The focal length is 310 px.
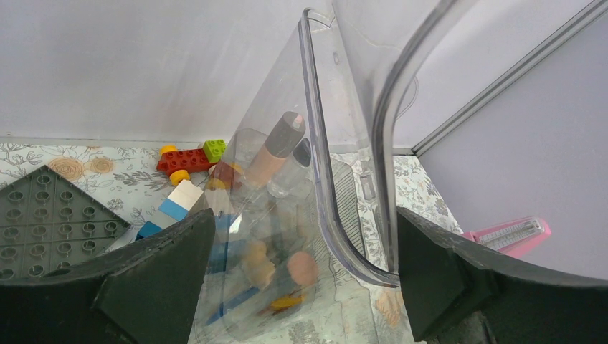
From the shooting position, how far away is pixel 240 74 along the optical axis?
0.45 metres

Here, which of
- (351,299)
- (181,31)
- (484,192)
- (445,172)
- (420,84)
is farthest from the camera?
(445,172)

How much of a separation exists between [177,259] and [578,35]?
0.96m

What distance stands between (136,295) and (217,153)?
1.402ft

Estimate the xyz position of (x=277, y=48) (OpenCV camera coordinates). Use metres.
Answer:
(-0.041, -0.182, 0.440)

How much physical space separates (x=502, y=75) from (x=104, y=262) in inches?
37.64

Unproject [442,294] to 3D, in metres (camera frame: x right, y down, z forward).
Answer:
(0.041, 0.036, 0.091)

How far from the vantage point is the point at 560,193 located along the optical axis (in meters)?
0.74

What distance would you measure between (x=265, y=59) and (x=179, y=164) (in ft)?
0.67

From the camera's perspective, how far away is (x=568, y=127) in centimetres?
72.0

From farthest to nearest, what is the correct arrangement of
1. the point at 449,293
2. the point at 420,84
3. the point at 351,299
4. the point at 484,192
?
the point at 484,192 → the point at 420,84 → the point at 351,299 → the point at 449,293

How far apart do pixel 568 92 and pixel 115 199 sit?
0.95 m

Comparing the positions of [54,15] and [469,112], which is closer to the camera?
[54,15]

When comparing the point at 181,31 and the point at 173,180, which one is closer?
the point at 181,31

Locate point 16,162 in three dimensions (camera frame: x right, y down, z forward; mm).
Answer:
(-356, -16, 377)

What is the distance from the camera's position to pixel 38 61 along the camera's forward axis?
331 millimetres

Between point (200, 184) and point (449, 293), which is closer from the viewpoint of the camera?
point (449, 293)

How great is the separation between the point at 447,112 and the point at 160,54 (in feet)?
2.49

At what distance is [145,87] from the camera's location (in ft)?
1.35

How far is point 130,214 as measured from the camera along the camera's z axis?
1.352 feet

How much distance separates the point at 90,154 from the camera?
0.43 meters

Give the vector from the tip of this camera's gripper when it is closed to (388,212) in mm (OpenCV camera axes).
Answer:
(39, -2, -13)

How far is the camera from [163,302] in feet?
0.31

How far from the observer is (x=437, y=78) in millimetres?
688

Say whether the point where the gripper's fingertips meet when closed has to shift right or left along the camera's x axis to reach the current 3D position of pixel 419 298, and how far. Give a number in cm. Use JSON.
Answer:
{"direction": "right", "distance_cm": 4.3}

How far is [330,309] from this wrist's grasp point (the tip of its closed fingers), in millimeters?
397

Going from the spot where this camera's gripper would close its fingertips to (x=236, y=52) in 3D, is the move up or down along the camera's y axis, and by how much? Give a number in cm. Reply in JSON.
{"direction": "up", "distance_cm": 18.7}
